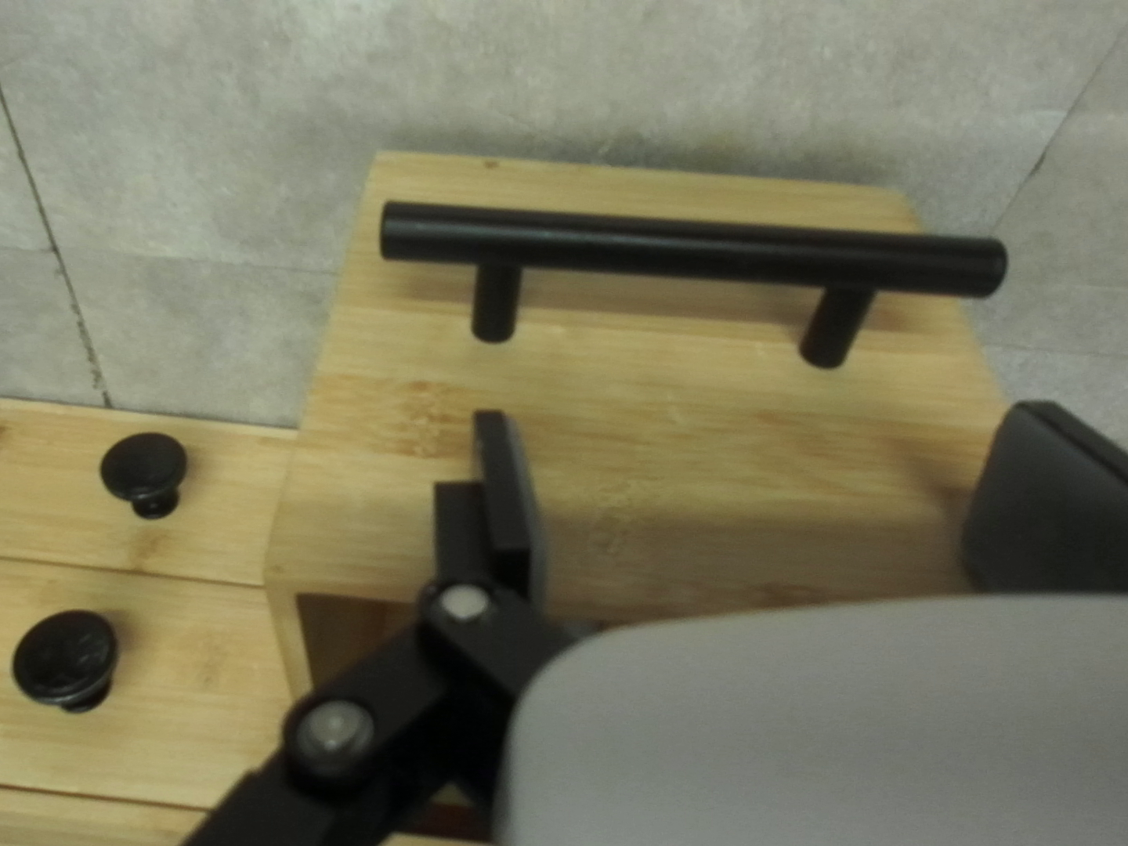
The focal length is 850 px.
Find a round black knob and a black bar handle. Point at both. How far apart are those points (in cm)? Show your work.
Round black knob: pixel (144, 468), depth: about 30.7 cm
Black bar handle: pixel (685, 247), depth: about 17.5 cm
Difference across the image: about 16.7 cm
Depth difference = 30.7 - 17.5 = 13.2 cm
Total distance = sqrt(difference across the image^2 + depth difference^2) = sqrt(16.7^2 + 13.2^2) = 21.3 cm
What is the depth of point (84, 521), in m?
0.314
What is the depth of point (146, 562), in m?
0.305
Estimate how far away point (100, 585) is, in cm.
29.8
